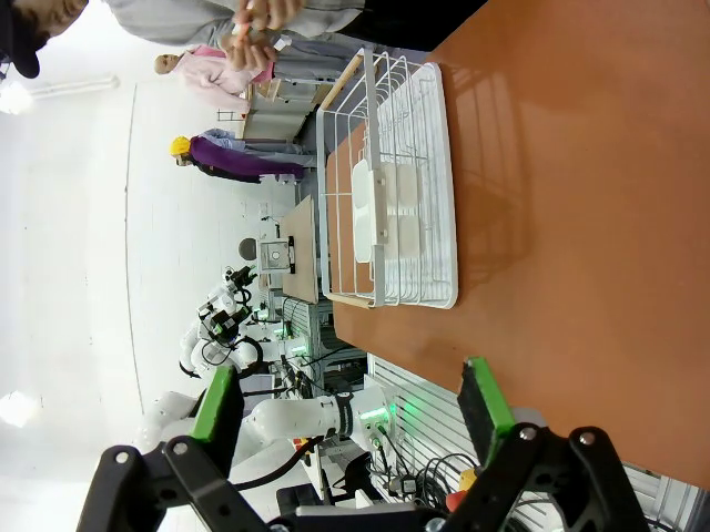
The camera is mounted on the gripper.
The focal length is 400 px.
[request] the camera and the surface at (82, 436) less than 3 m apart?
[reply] No.
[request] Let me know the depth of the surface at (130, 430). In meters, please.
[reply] Approx. 4.63 m.
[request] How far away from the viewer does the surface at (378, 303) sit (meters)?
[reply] Approx. 0.59 m.
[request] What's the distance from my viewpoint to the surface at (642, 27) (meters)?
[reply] Approx. 0.27 m.
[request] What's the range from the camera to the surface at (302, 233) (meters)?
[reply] Approx. 2.38 m.
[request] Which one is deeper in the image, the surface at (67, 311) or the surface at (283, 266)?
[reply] The surface at (67, 311).
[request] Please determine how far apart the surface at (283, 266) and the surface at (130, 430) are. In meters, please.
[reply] Approx. 3.90 m.
